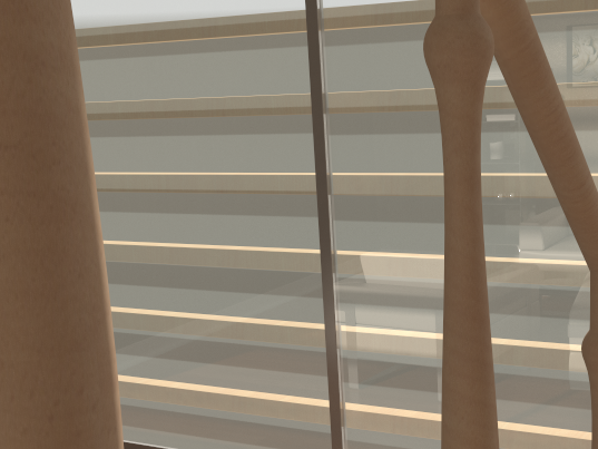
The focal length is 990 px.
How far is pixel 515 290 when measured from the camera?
3.40 metres

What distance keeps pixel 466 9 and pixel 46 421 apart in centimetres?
46

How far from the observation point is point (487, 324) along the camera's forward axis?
739mm

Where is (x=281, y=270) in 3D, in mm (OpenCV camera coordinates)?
(-69, 182, 3933)

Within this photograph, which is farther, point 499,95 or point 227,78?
point 227,78

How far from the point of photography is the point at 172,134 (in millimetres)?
4108

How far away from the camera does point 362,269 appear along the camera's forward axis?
146 inches

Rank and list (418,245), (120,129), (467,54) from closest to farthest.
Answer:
(467,54) → (418,245) → (120,129)

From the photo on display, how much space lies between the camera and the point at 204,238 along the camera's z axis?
4.11 metres

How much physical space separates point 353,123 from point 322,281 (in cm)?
62

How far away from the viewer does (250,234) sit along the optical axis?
13.1ft

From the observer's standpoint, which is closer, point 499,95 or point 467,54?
point 467,54

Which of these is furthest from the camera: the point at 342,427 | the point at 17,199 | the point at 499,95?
the point at 342,427

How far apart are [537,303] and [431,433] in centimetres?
68

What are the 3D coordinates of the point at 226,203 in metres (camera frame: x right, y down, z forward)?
(-0.29, -0.08, 4.02)

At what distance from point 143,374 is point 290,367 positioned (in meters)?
0.78

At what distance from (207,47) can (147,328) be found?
1246mm

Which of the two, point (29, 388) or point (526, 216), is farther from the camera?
point (526, 216)

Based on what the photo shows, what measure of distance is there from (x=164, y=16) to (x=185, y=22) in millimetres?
107

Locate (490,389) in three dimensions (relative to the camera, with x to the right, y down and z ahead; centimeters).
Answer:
(15, 13, 74)

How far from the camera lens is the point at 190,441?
432 centimetres

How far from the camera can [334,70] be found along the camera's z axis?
364cm

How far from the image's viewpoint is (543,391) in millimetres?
3400
